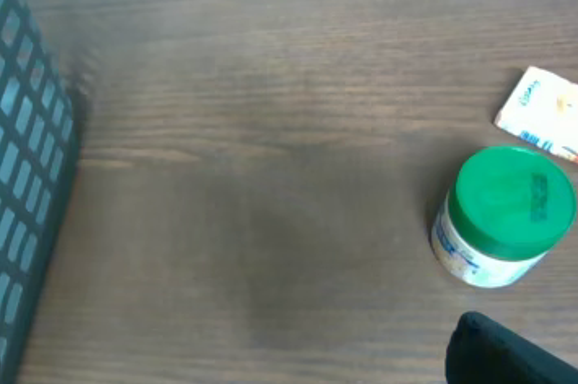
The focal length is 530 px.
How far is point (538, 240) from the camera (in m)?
0.295
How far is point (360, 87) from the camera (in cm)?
46.2
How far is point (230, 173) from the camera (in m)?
0.441
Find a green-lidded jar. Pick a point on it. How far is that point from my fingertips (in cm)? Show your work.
Where the fingertips would meet: pixel (214, 341), depth ~ 9.5 cm
Green-lidded jar: pixel (505, 217), depth ~ 30.4 cm
Forward = object depth - fingertip depth = 30.4 - 9.5 = 20.9 cm
Right of the fingertips ~ 16.6 cm
Down from the fingertips ~ 0.3 cm
Total distance = sqrt(forward**2 + right**2 + down**2) = sqrt(20.9**2 + 16.6**2 + 0.3**2) = 26.7 cm
